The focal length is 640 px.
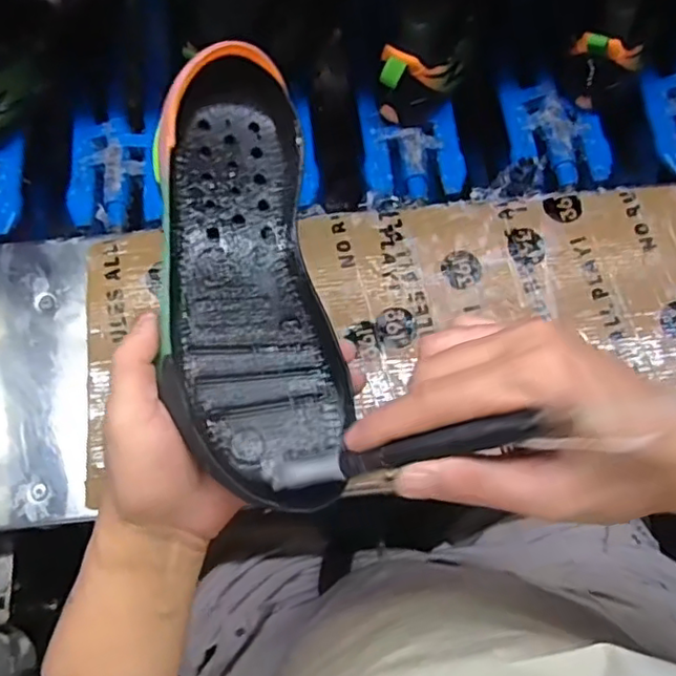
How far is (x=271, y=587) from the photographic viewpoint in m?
0.60

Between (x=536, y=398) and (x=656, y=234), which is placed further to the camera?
(x=656, y=234)

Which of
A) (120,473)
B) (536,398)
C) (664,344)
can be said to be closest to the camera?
(536,398)

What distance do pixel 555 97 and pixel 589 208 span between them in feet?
0.49

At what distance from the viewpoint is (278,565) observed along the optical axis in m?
0.61

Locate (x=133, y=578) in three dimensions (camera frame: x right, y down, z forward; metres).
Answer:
(-0.103, 0.122, 0.323)

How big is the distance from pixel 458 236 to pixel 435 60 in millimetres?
168

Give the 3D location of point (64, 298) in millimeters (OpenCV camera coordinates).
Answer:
(-228, -33, 533)

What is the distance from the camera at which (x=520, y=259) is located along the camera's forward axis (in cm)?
53.8

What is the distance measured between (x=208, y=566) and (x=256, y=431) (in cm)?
33.5

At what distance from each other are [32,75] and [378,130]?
326 millimetres

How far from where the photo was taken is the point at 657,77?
2.153 feet

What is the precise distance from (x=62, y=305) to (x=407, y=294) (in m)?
0.29

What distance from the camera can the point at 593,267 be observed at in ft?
1.75

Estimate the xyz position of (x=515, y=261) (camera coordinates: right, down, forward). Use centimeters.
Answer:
(15.0, -6.4, 53.8)

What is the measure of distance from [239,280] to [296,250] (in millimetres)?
36

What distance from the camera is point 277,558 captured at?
617 mm

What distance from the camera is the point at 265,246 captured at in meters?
0.36

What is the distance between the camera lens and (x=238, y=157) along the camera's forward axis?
1.212ft

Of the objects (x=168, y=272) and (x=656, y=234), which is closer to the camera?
(x=168, y=272)

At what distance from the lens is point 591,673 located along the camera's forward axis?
0.28 metres

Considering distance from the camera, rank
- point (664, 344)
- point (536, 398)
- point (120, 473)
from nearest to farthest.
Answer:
point (536, 398) → point (120, 473) → point (664, 344)
